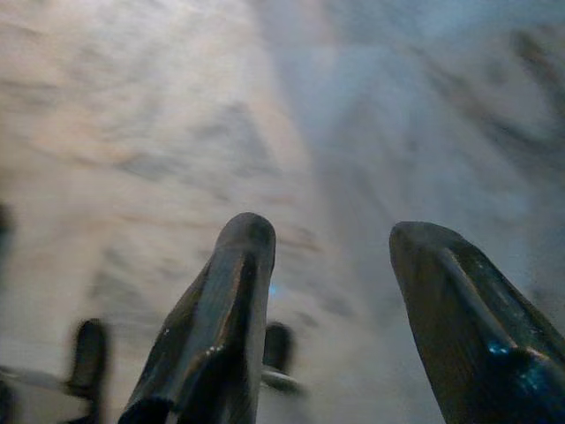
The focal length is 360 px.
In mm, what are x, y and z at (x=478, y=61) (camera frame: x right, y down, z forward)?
(449, -337, 818)

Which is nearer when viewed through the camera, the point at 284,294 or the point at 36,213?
the point at 284,294

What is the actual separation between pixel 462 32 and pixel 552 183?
0.399m

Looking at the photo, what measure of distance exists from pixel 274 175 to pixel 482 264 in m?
0.624

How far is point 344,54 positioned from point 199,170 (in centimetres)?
40.1

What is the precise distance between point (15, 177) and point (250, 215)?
91.1 centimetres

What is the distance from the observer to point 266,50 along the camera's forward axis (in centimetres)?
74.6

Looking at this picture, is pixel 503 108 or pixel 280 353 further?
pixel 503 108

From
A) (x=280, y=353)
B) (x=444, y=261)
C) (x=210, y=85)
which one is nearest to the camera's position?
(x=444, y=261)

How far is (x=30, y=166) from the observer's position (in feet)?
2.597

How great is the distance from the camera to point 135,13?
0.787m

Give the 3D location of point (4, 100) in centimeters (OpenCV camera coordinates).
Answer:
(-62.7, -24.3, 80.5)

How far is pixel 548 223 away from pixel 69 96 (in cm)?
109.9

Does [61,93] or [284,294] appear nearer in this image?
[284,294]

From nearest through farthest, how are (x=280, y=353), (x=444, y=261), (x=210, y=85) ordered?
(x=444, y=261), (x=280, y=353), (x=210, y=85)

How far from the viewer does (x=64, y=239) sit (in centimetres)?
76.2

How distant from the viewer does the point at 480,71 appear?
2.678 ft

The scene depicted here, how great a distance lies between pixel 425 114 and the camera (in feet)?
2.585

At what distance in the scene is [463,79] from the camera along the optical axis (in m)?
0.811

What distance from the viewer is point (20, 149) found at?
79.6 cm

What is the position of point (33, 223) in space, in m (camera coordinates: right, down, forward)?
(-0.545, 0.035, 0.780)

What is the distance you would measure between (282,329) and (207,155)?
1.167 feet

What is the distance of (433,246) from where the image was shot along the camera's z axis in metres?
0.078
